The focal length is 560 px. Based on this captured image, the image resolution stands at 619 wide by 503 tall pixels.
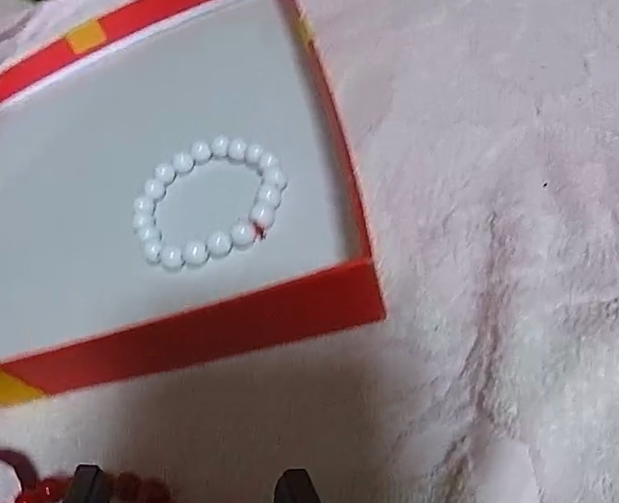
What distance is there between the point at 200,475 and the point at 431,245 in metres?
0.107

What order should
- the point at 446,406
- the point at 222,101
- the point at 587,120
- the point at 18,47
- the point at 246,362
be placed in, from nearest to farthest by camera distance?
the point at 446,406 → the point at 246,362 → the point at 587,120 → the point at 222,101 → the point at 18,47

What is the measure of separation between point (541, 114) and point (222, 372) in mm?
168

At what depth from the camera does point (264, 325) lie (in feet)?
0.547

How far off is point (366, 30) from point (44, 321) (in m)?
0.221

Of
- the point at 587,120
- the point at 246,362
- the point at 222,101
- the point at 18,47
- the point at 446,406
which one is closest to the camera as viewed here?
the point at 446,406

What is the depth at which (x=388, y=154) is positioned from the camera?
223mm

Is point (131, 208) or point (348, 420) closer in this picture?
point (348, 420)

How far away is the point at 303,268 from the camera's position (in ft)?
0.623

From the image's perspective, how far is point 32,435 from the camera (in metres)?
0.177

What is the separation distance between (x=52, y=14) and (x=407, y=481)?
58.7 cm

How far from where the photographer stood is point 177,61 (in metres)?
0.312

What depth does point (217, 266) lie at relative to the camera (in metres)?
0.200

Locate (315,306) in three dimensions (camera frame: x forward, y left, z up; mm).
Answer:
(162, -2, -16)

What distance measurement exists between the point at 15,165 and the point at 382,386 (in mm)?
258

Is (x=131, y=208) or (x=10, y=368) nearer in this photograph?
(x=10, y=368)

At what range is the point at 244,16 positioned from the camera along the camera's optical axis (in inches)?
12.71

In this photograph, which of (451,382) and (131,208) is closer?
(451,382)

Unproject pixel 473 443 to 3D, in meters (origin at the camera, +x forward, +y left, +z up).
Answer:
(0.137, -0.045, -0.048)

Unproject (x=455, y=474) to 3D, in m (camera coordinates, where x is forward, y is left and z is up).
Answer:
(0.133, -0.040, -0.055)

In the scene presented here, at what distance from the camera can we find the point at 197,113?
26.7 cm

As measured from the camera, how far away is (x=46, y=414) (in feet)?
0.595

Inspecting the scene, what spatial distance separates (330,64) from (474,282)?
14.7cm
